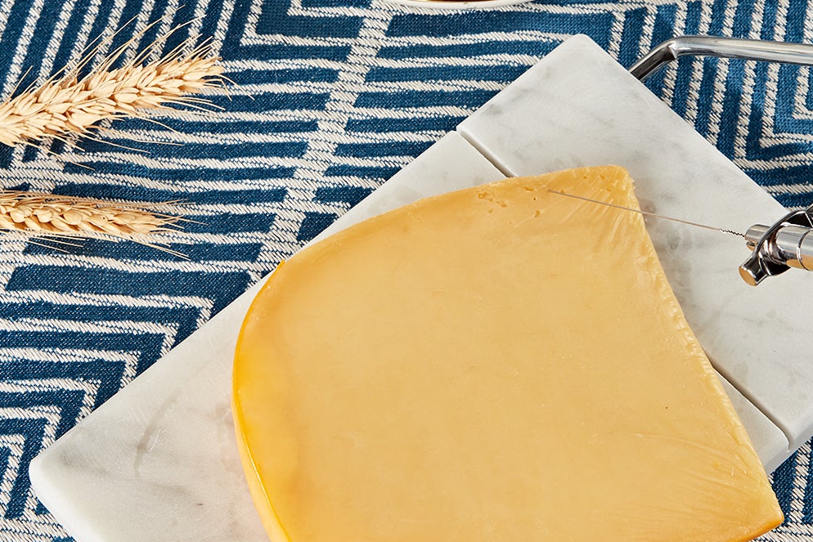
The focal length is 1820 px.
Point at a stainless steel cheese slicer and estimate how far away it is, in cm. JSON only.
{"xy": [811, 220], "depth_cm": 50.8}
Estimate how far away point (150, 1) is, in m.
0.673
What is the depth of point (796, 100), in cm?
67.3
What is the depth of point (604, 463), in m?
0.529
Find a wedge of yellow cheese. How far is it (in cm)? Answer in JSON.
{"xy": [487, 409], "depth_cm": 53.3}
